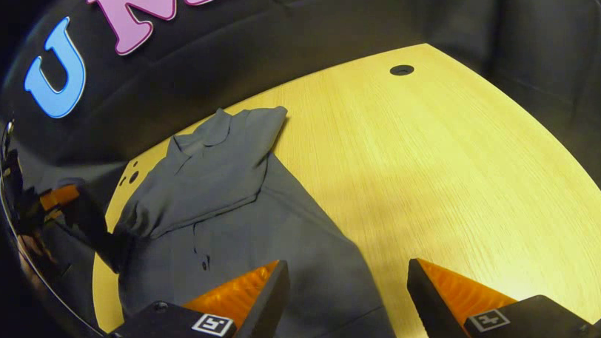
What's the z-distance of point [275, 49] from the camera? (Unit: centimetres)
51.2 cm
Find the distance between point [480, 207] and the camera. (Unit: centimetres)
20.4 cm
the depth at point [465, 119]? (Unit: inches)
11.5 in
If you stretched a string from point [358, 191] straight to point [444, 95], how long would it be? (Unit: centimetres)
26.5 cm
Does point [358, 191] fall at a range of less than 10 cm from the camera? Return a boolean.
false
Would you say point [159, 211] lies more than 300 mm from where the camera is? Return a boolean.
true
